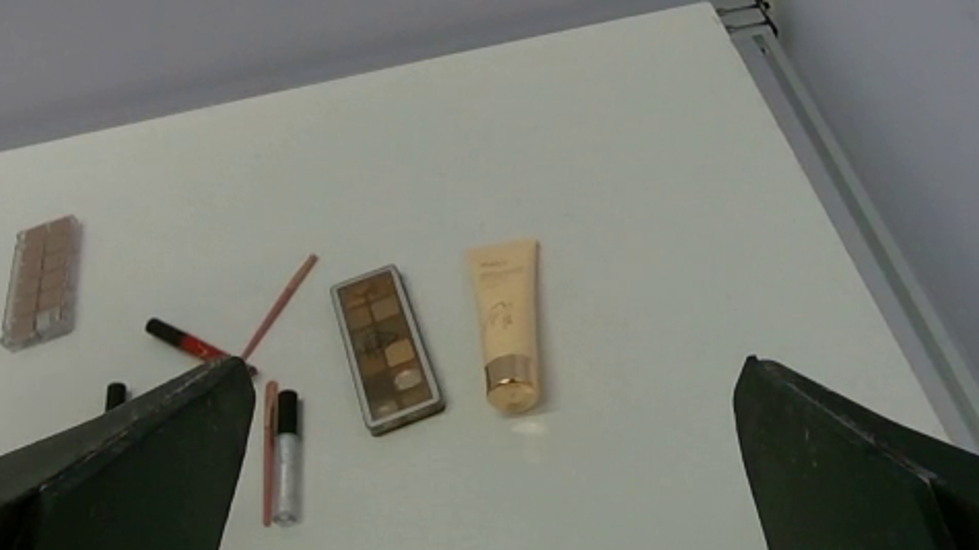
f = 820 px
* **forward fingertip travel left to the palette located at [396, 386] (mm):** 205
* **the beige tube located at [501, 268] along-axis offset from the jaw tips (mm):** 289
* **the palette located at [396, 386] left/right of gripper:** left
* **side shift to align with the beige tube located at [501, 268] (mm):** 8 right
